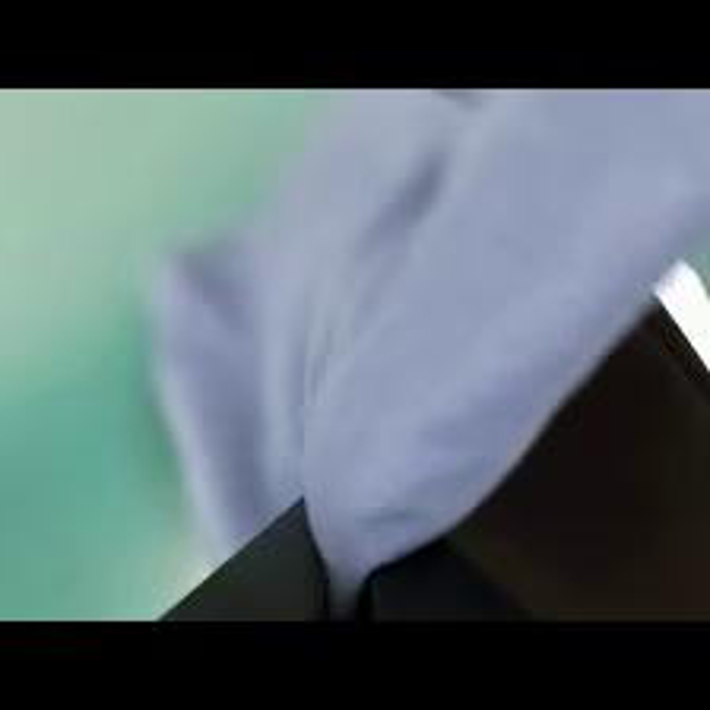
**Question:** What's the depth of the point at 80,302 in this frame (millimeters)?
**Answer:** About 464 millimeters from the camera.

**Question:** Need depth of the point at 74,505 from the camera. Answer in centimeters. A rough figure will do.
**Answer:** Looks like 46 centimeters.

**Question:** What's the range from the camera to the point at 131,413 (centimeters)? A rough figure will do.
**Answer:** 46 centimeters, roughly.

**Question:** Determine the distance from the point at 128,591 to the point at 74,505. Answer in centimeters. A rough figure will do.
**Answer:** roughly 6 centimeters

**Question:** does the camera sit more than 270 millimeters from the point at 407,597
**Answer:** no

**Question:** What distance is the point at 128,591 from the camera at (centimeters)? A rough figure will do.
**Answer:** 45 centimeters from the camera.

